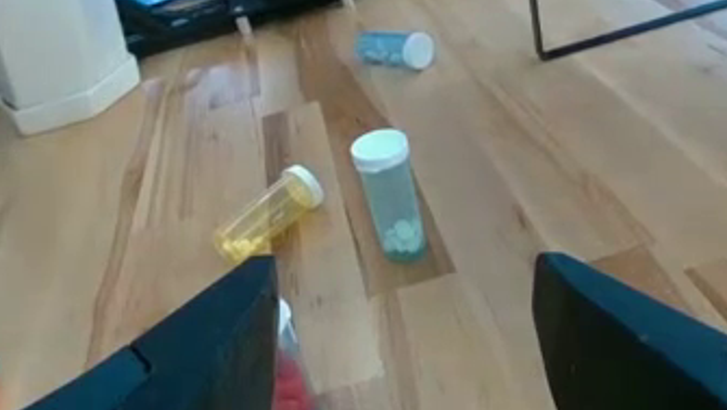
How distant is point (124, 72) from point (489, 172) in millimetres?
381

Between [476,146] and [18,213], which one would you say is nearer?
[476,146]

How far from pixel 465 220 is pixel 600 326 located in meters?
0.277

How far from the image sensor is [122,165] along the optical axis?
1.661ft

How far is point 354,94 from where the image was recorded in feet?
1.687

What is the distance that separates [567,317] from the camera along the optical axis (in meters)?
0.094

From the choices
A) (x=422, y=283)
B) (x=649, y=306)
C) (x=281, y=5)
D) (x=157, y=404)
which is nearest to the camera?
(x=157, y=404)

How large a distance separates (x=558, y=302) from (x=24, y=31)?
1.835ft

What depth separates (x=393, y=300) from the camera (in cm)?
32.5

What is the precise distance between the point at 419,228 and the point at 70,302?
0.194 metres

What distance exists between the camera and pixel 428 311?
31.3 cm

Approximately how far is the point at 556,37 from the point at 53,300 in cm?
37.7

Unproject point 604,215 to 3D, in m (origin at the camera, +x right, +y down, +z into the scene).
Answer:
(0.114, 0.005, 0.337)

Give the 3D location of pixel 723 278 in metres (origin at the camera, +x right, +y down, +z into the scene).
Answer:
(0.146, 0.030, 0.288)

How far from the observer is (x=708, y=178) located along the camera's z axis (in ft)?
1.117

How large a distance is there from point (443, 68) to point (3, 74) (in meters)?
0.361

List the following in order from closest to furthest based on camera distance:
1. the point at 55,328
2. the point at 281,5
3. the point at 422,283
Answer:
the point at 422,283
the point at 55,328
the point at 281,5

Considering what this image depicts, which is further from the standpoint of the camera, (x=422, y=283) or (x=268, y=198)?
(x=268, y=198)

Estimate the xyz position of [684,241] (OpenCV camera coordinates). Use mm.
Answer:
(140, 16, 310)

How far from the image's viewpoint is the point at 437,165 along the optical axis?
40.7 centimetres

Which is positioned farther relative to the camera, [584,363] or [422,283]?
[422,283]

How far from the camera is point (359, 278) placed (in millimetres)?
342

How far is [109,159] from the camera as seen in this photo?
0.523 meters
